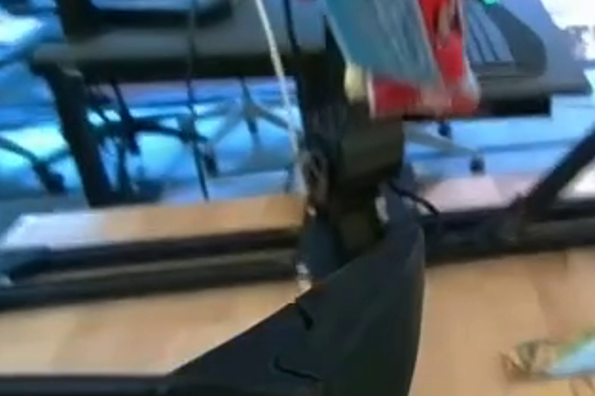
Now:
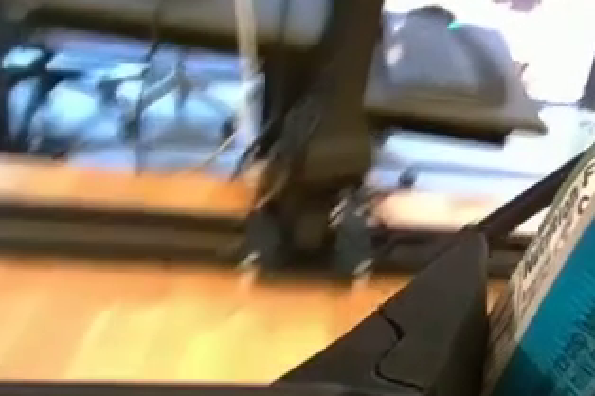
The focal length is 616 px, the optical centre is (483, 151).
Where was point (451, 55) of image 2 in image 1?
[485, 31]
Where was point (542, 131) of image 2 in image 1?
[585, 92]
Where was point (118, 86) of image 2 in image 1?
[194, 124]
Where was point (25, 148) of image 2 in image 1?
[126, 196]
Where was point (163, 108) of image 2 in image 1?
[239, 138]
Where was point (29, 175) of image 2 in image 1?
[104, 221]
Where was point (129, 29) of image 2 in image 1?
[171, 66]
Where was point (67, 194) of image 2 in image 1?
[137, 232]
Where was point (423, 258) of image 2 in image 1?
[473, 241]
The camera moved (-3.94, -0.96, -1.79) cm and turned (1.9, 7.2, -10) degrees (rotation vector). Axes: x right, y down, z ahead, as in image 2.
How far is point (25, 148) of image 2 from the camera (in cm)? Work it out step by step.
Match in image 1: (126, 196)
Lens distortion: too large to triangulate
Depth ~ 186.6 cm
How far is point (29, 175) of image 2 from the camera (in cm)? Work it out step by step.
Match in image 1: (104, 221)
Lens distortion: too large to triangulate
Depth ~ 64.5 cm
